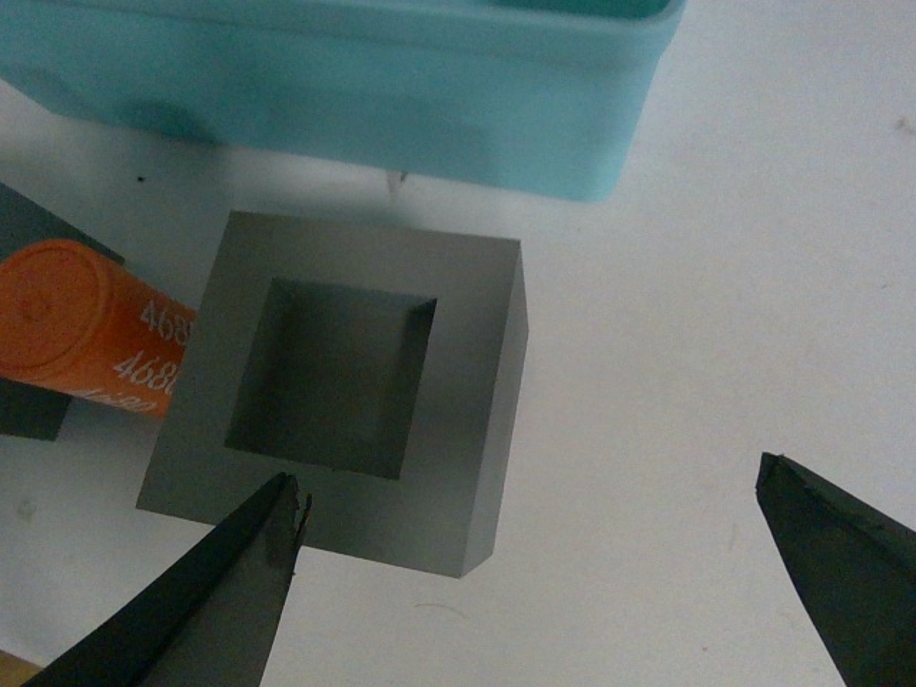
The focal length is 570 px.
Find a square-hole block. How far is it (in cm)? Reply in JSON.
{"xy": [480, 358], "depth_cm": 15.3}
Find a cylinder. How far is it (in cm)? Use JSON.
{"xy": [86, 337], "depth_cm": 16.9}
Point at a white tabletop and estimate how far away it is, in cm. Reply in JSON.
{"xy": [687, 315], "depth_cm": 23.1}
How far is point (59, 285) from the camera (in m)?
0.173
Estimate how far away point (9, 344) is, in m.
0.170
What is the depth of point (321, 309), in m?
0.179
